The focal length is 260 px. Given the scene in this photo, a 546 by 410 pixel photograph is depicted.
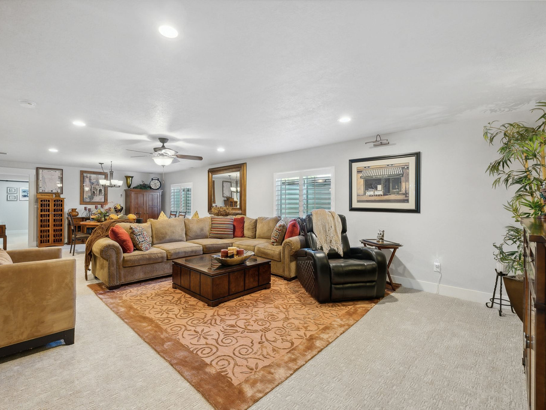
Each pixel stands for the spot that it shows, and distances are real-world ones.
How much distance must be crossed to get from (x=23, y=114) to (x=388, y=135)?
17.0 ft

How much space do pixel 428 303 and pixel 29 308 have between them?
423cm

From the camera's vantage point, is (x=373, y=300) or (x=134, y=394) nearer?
(x=134, y=394)

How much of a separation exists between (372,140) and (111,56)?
378cm

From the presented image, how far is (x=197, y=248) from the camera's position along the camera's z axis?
4.85 metres

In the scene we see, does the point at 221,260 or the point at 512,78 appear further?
the point at 221,260

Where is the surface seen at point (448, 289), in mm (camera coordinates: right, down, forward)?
(2468, 1191, 3723)

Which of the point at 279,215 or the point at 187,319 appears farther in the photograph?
the point at 279,215

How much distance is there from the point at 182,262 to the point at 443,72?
12.1 feet

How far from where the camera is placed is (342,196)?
481 cm

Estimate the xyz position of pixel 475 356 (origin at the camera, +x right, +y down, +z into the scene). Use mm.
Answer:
(1680, 1260, 2204)

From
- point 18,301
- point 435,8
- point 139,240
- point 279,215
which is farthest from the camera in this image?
point 279,215

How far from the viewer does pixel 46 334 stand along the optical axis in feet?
7.08

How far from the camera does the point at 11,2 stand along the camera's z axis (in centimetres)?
148

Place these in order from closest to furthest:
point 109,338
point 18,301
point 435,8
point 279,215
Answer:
point 435,8, point 18,301, point 109,338, point 279,215

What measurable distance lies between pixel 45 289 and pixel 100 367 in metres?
0.82

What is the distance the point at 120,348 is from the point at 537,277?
9.25 feet

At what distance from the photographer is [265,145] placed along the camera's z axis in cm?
512

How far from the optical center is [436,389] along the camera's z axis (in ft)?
5.95

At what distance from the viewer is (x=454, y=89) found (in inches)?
104

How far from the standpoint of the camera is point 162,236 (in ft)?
16.6

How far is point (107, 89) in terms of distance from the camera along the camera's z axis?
260 centimetres

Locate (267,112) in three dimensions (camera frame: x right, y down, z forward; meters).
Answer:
(-0.07, -1.17, 3.29)
